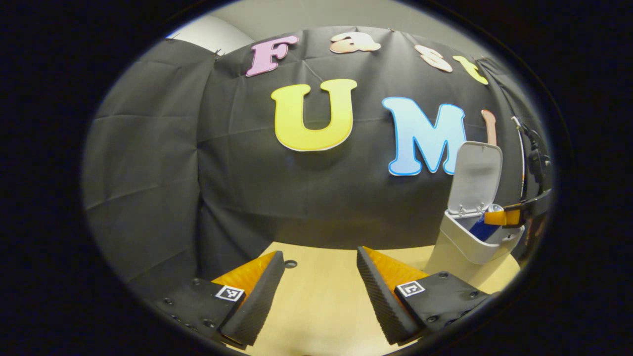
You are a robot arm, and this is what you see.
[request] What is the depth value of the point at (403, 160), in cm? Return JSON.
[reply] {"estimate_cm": 50.4}
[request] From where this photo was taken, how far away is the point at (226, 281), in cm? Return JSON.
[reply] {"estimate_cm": 7.7}
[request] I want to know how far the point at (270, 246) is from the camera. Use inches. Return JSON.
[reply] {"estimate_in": 26.2}
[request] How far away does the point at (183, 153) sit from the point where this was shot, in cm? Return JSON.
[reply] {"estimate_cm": 57.6}
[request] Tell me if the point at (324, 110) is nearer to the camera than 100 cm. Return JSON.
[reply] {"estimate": true}
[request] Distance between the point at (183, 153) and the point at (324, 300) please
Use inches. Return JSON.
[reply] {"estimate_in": 36.1}
